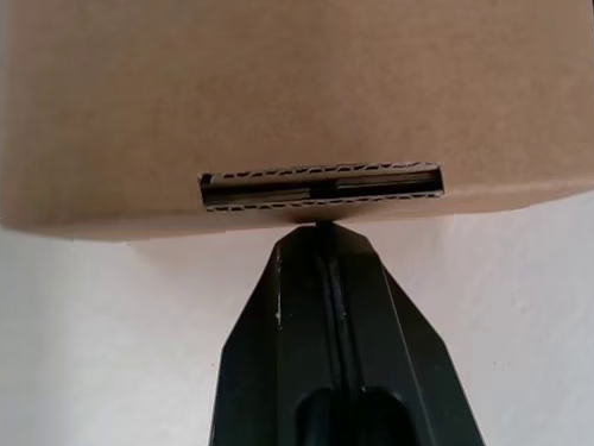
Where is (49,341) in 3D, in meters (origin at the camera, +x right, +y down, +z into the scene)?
(-0.063, 0.030, 0.119)

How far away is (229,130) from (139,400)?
8.7 cm

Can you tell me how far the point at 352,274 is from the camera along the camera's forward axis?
0.067 metres

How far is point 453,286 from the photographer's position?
13.0 cm

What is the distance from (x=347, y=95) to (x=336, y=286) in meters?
0.026

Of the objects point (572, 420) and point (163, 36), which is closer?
point (163, 36)

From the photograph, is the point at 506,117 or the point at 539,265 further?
the point at 539,265

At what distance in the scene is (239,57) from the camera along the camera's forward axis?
0.061 meters

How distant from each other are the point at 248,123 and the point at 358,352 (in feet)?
0.109

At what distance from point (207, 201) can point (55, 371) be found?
87 millimetres

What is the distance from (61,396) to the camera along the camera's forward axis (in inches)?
4.68

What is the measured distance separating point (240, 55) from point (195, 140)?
1.3cm

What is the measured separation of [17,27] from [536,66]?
7.2 cm

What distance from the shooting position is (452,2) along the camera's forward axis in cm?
6.5

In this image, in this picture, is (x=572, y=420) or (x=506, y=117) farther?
(x=572, y=420)

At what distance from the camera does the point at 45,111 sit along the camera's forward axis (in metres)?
0.059

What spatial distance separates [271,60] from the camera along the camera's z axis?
62 mm

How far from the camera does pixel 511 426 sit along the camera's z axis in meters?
0.128

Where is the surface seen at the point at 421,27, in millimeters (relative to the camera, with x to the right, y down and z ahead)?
(17, -27, 64)

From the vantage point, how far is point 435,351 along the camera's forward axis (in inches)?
2.50

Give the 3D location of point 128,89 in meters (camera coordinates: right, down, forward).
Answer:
(-0.022, -0.018, 0.060)
